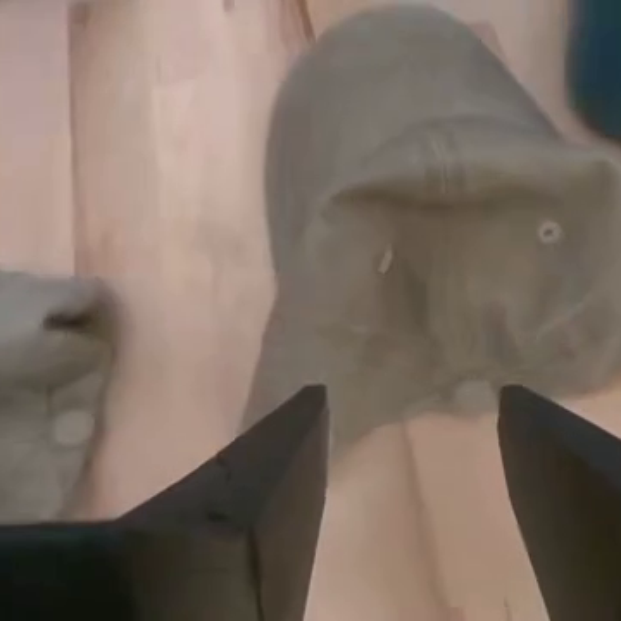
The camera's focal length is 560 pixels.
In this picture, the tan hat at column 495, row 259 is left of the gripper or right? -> right
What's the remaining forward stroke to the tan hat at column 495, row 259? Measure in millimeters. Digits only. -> 98
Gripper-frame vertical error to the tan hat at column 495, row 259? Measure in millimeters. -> 4 up
